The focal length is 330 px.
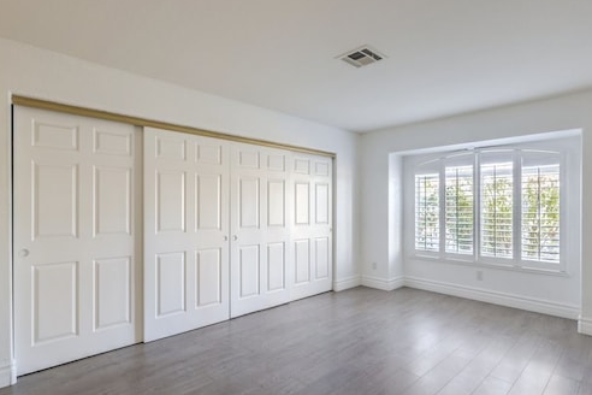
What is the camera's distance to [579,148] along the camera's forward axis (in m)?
4.21

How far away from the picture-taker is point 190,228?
139 inches

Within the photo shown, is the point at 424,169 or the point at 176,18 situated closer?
the point at 176,18

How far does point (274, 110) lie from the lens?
14.2 feet

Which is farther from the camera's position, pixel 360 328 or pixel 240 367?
pixel 360 328

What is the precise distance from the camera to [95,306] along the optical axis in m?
2.86

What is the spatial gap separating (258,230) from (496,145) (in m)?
3.52

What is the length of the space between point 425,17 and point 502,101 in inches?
94.9

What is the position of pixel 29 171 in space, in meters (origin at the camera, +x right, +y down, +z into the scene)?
(-2.17, -0.21, 2.56)

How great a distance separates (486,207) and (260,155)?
132 inches

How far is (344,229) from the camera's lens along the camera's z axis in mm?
5444

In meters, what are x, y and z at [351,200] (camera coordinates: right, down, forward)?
(0.93, 0.06, 5.61)

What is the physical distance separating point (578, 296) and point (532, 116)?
7.44 ft

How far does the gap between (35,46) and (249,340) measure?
3161 millimetres

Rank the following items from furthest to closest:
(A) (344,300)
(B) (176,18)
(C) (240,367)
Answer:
1. (A) (344,300)
2. (C) (240,367)
3. (B) (176,18)

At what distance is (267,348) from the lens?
3.07m

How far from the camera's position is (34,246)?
8.39ft

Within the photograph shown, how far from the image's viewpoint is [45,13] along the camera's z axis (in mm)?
2134

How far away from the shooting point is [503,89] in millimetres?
3664

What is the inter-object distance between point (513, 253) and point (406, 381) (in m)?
3.06

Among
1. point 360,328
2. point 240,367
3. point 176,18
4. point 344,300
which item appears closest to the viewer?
point 176,18

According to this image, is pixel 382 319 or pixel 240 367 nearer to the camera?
pixel 240 367

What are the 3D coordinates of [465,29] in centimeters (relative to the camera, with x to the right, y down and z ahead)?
(119, -118, 243)
